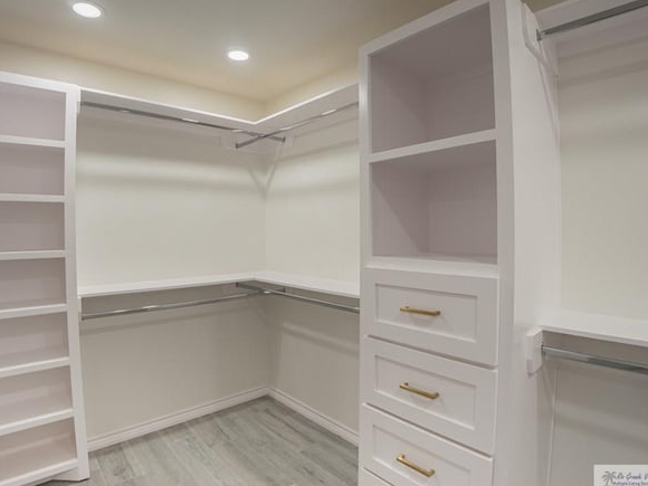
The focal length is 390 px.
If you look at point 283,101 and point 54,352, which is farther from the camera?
point 283,101

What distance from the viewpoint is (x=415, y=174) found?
1.76m

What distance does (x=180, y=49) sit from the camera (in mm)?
2216

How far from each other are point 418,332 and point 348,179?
51.8 inches

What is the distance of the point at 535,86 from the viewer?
1334 millimetres

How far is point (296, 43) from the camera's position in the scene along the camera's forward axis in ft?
7.11

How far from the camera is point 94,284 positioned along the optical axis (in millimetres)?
2415

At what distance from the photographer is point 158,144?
2646mm

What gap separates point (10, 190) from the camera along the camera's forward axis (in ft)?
6.62

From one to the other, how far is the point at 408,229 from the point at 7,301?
2.10m

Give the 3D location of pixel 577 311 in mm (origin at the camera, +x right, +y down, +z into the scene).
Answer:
(971, 261, 1516)

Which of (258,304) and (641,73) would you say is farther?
(258,304)

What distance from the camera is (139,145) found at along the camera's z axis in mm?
2568

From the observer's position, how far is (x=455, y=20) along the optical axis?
1.29m

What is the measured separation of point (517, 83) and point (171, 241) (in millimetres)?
2308

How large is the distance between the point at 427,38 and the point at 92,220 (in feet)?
7.07

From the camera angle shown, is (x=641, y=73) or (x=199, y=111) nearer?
(x=641, y=73)

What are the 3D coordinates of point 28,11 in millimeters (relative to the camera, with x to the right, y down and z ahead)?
(-1402, -1098, 1816)

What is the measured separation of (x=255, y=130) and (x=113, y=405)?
2.05 m

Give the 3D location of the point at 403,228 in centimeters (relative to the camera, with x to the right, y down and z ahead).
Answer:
(35, -6, 171)

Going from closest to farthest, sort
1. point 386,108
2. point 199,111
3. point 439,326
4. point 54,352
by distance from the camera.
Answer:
1. point 439,326
2. point 386,108
3. point 54,352
4. point 199,111

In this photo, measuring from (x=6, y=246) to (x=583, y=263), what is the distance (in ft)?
8.84

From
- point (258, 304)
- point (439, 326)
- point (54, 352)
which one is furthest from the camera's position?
point (258, 304)
